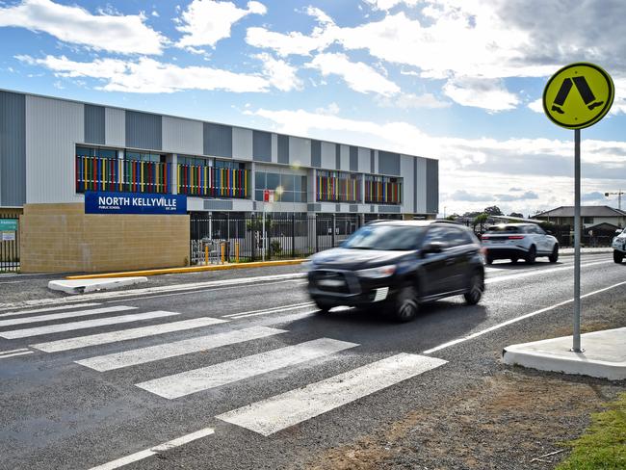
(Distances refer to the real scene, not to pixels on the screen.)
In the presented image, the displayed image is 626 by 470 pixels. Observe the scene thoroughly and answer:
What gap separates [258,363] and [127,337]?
8.03ft

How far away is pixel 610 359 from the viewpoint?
240 inches

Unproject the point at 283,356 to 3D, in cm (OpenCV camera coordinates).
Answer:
(-36, 148, 691)

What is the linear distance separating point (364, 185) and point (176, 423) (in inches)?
2028

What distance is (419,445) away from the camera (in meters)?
4.21

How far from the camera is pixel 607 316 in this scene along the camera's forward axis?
984 cm

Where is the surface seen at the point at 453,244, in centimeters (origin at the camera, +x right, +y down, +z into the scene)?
(261, 17, 1062)

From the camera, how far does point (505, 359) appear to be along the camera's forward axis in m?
6.59

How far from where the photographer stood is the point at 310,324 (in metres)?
9.06

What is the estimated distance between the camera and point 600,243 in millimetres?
61719

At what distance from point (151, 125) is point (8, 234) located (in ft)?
49.7

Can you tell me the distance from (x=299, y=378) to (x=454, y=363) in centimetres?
190

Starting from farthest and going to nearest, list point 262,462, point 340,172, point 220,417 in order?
point 340,172 > point 220,417 > point 262,462

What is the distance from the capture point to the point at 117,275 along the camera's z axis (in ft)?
57.4

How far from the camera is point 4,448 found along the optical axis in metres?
4.18

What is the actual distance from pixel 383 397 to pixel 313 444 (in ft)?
4.22

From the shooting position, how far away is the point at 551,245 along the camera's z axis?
23312 millimetres

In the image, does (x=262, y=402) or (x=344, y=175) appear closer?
(x=262, y=402)

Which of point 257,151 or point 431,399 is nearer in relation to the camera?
point 431,399

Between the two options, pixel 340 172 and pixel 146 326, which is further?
pixel 340 172

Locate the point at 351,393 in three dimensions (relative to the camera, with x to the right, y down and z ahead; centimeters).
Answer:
(37, 152, 548)

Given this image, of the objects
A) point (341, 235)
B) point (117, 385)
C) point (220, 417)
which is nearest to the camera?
point (220, 417)

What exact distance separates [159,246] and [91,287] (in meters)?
6.94
